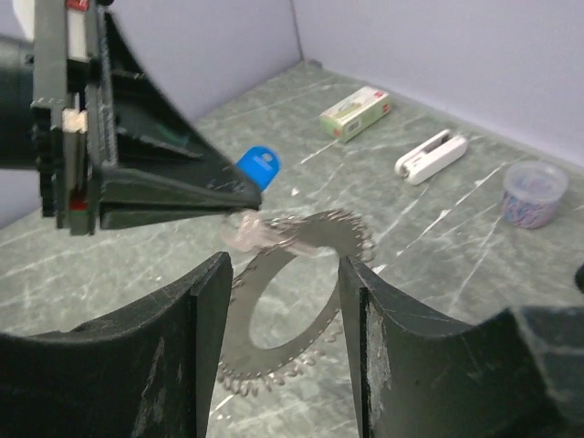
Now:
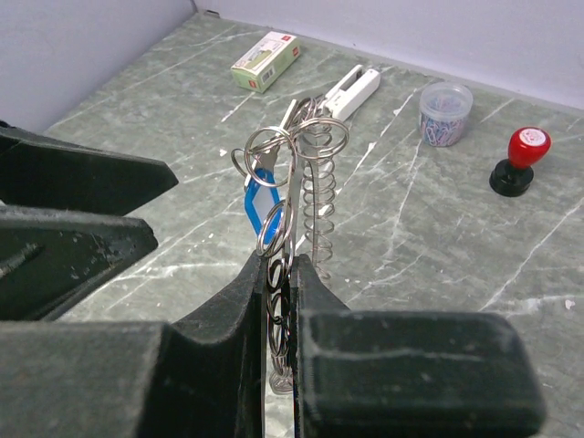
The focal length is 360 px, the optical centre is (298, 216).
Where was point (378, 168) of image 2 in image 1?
[446, 237]
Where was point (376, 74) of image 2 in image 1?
[463, 141]
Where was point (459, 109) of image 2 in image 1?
[549, 192]
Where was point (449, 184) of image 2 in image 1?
[524, 271]
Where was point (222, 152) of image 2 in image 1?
[294, 192]
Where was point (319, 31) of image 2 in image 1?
[414, 91]
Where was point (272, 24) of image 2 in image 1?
[369, 79]
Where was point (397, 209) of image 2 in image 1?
[458, 285]
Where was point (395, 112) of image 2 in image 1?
[477, 183]
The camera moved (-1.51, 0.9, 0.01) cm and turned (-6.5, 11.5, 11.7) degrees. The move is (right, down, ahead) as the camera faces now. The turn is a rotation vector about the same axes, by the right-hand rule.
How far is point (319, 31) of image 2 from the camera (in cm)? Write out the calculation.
Match in image 1: (414, 91)
Lens distortion: small
With the camera's turn undone = (414, 91) rotated by (6.5, -11.5, -11.7) degrees = (310, 35)
Shift in x = 310 - 319 = -9 px, too small to triangulate
Estimated depth ≈ 63.6 cm
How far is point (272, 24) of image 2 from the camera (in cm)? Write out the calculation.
Match in image 1: (369, 79)
Lens distortion: small
With the camera's turn undone = (369, 79) rotated by (6.5, -11.5, -11.7) degrees = (263, 27)
Shift in x = 263 - 272 = -9 px, too small to triangulate
Estimated depth ≈ 68.6 cm
